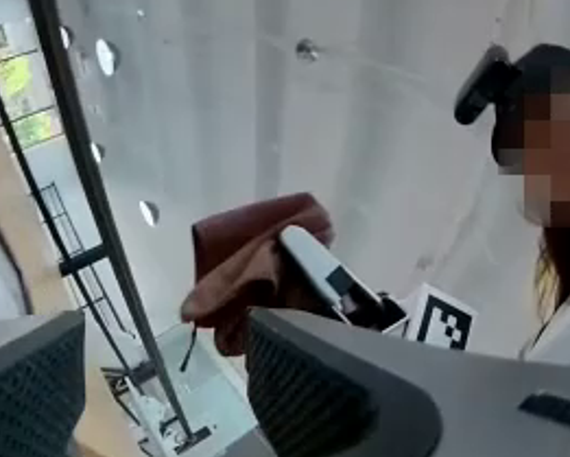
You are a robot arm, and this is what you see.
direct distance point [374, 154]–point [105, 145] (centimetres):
635.7
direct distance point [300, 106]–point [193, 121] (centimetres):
246.2
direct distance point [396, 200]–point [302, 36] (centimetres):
192.7
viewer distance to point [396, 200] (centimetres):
349.2
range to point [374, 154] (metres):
3.389
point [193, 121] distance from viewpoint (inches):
212.5
